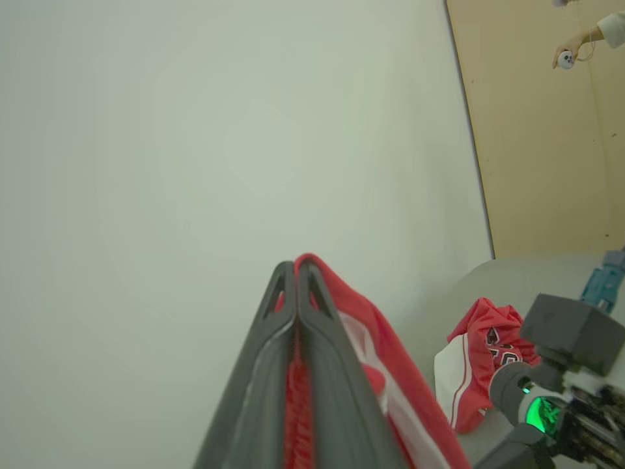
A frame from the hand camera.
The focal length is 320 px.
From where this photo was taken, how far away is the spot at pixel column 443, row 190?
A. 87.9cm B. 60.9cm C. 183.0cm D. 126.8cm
D. 126.8cm
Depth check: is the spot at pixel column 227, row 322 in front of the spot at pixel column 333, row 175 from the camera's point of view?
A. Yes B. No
A. Yes
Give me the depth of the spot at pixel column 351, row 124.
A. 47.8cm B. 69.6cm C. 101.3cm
C. 101.3cm
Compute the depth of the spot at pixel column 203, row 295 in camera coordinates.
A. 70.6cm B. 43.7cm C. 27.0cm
A. 70.6cm
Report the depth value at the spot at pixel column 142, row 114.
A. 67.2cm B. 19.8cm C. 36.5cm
A. 67.2cm
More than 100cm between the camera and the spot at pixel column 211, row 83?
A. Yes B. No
B. No
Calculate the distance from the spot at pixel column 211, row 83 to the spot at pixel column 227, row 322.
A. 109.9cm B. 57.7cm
B. 57.7cm
